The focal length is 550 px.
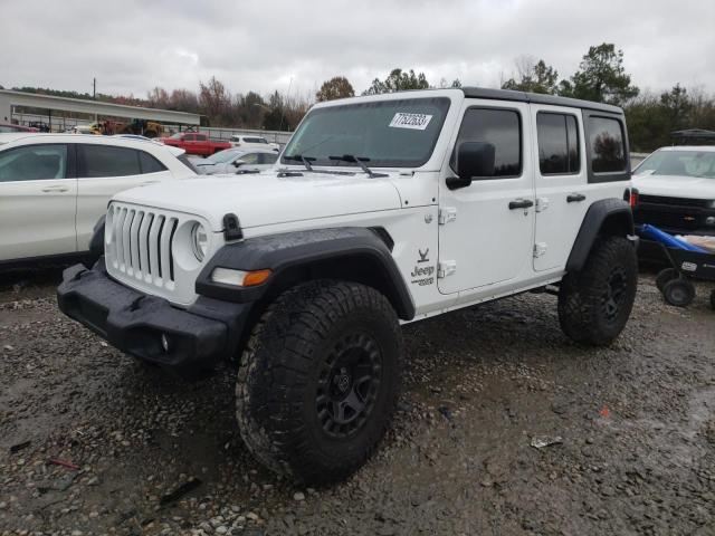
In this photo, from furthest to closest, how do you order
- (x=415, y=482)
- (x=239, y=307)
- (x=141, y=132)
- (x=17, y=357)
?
(x=141, y=132), (x=17, y=357), (x=415, y=482), (x=239, y=307)

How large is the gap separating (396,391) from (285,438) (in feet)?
2.39

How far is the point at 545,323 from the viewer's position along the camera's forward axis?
5.30 m

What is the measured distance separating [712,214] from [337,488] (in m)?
6.70

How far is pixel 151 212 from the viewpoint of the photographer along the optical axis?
2.71 meters

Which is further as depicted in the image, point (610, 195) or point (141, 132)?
point (141, 132)

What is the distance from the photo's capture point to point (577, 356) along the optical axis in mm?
4477

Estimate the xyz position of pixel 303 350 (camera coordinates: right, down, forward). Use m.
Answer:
(-0.23, 0.35, 2.36)

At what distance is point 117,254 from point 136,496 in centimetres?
123

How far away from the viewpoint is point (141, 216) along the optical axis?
2.79 meters

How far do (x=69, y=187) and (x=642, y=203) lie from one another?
282 inches

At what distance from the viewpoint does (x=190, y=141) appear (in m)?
31.2

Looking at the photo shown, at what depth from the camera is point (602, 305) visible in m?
4.39

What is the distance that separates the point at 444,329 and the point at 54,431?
3.13 m

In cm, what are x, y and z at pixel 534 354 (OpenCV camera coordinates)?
(144, 70, 449)

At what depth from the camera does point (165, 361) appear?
2322 mm

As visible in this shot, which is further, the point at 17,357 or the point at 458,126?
the point at 17,357

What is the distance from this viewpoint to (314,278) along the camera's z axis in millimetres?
2738

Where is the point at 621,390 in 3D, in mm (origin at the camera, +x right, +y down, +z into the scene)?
(1861, 861, 3896)

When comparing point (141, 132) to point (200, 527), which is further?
point (141, 132)

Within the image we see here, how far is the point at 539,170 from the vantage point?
3871mm

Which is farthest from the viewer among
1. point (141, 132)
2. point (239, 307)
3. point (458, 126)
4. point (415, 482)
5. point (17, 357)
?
point (141, 132)

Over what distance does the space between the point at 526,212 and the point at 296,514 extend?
2.42m
